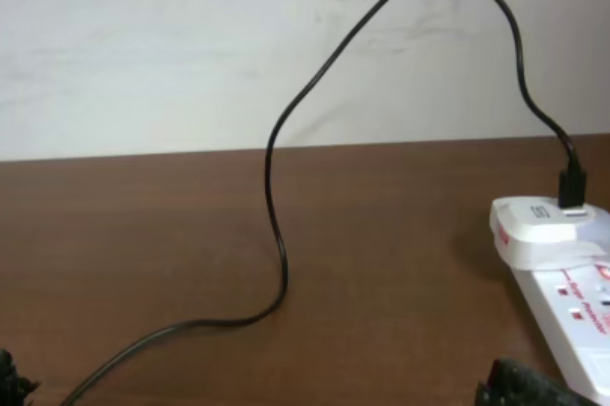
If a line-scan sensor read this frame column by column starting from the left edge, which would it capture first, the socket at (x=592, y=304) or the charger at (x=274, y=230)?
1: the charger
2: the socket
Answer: 1
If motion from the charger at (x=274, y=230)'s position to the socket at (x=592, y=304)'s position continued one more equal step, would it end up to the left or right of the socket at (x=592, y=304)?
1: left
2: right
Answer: 2
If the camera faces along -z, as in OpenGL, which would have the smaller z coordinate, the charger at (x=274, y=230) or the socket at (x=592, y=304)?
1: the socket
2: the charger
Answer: 2
